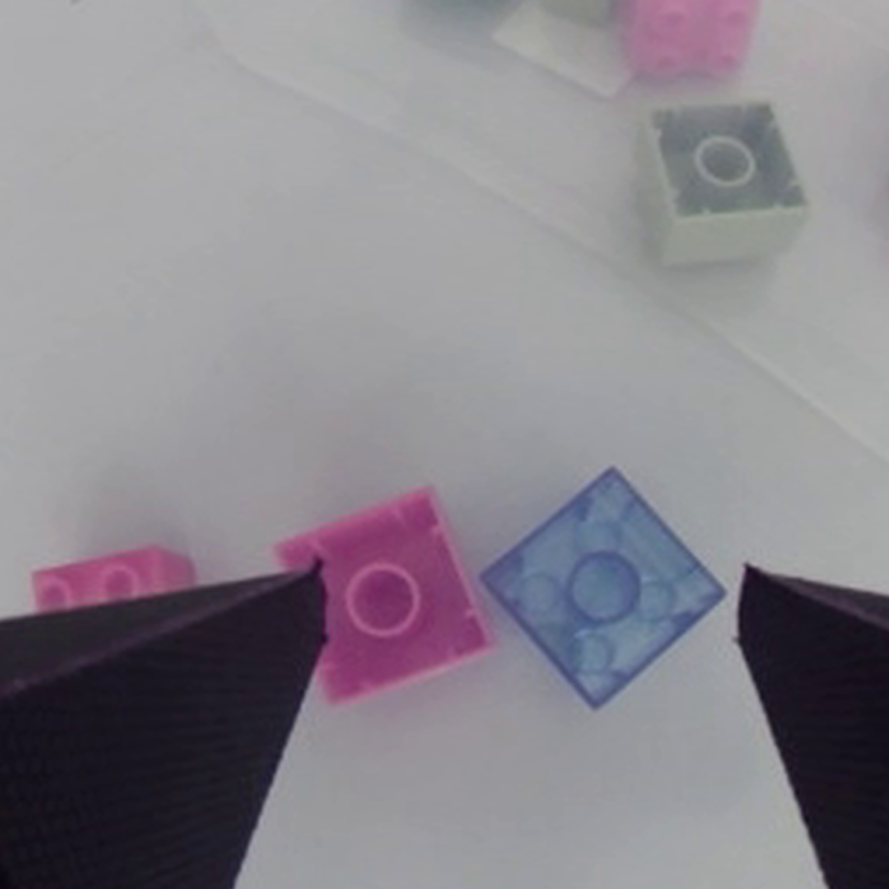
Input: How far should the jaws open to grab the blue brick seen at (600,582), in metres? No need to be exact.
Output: 0.03m
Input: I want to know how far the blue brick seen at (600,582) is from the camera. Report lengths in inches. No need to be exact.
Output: 5in
